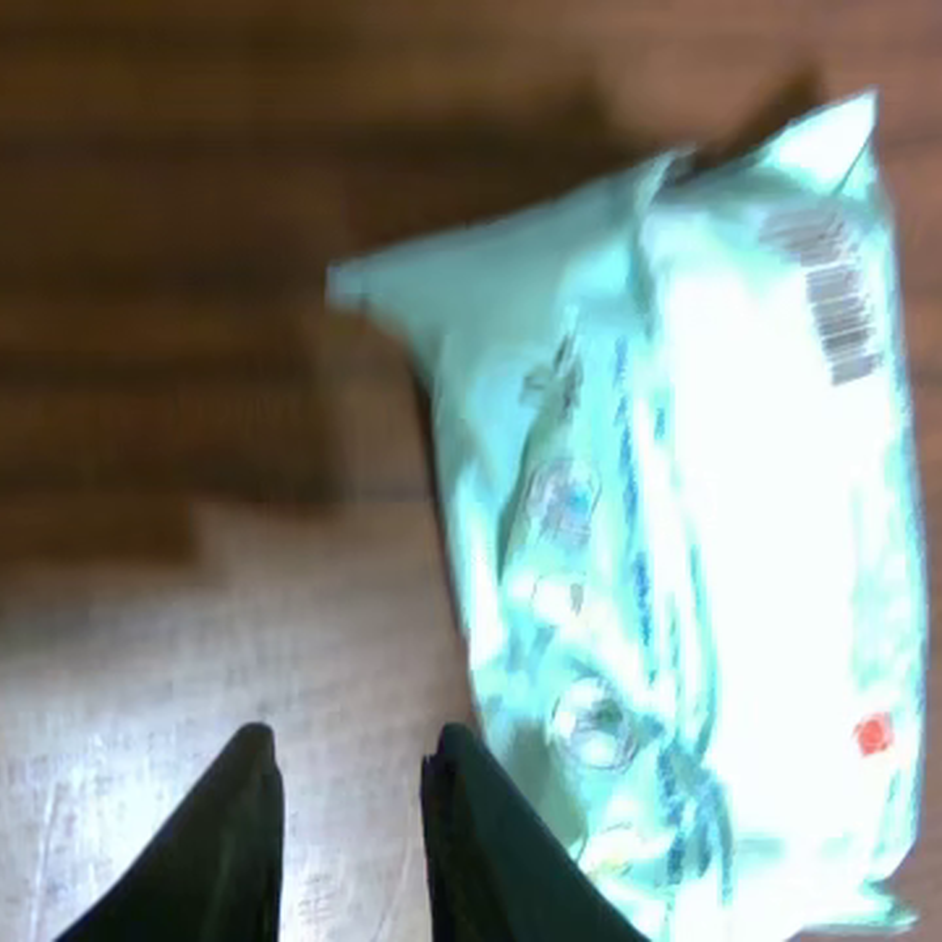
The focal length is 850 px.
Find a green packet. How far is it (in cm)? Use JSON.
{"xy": [650, 328], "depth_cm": 10.0}
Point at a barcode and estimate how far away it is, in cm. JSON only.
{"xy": [807, 231], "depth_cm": 10.8}
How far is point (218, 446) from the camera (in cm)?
11.5
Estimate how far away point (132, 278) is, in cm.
10.8
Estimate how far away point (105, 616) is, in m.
0.115
